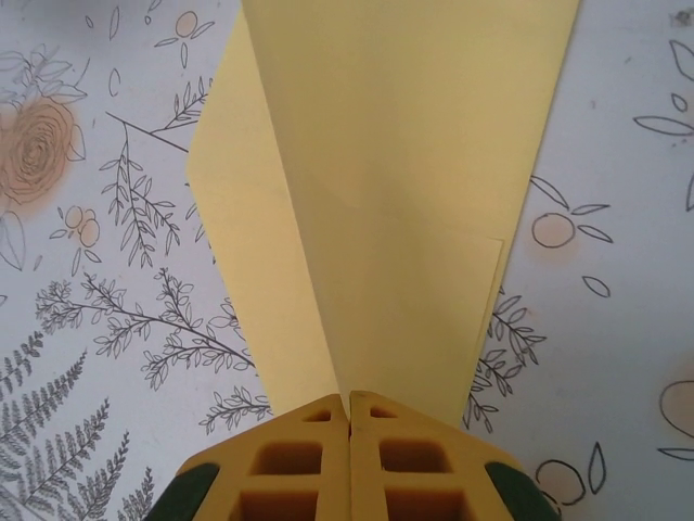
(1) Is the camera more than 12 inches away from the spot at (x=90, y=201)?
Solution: No.
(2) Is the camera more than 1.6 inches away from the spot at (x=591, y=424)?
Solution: Yes.
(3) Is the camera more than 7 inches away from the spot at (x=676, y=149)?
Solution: No.
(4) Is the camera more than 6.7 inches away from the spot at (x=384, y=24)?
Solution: No.
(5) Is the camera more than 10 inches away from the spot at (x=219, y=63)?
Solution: No.
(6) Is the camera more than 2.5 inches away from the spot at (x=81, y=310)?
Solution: Yes.
